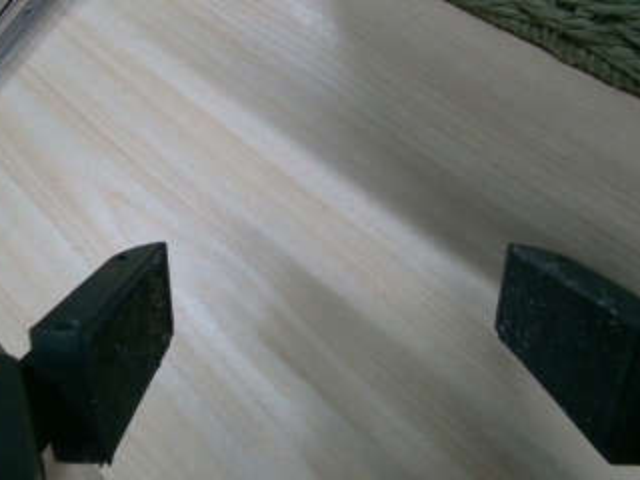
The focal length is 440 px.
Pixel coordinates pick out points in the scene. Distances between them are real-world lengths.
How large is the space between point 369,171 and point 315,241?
0.084ft

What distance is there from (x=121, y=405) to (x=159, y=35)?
13.1cm

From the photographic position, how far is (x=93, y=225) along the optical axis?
144mm

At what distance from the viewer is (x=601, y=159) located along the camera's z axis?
11.6 cm

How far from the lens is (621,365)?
2.50 inches

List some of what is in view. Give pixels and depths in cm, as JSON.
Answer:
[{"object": "bare wooden table", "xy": [305, 201], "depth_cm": 13.0}]

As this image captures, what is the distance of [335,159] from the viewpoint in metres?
0.131

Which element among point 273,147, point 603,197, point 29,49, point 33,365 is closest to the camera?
point 33,365

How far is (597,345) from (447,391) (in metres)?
0.053

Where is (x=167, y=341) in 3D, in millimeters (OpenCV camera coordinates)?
(-34, 23, 96)

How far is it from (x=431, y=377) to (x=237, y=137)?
92mm

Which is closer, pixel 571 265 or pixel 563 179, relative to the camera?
pixel 571 265

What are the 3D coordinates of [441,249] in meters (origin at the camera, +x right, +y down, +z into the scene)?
(0.033, 0.002, 0.120)

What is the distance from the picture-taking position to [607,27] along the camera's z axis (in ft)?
0.334

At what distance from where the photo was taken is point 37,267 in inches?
5.75

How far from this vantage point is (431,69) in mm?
129

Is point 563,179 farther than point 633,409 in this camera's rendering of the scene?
Yes

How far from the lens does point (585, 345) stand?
0.070 metres
